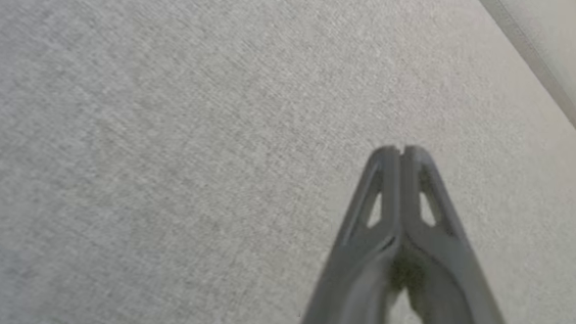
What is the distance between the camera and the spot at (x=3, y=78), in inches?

5.7 inches

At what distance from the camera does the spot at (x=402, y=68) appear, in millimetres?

262 millimetres

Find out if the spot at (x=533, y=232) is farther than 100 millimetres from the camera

yep

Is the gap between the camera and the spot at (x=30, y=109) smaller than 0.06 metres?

nope

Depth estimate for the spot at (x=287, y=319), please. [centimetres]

17.6 centimetres

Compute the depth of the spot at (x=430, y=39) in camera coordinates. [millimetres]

296 millimetres

